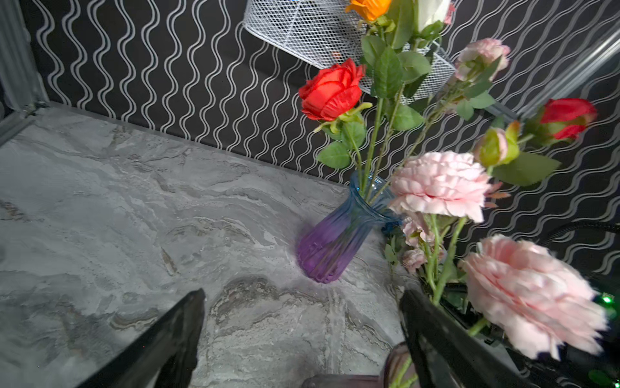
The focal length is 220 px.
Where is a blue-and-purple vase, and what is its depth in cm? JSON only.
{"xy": [339, 234], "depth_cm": 38.9}
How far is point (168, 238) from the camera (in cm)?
38.4
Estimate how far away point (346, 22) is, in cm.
37.5
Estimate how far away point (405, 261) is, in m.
0.600
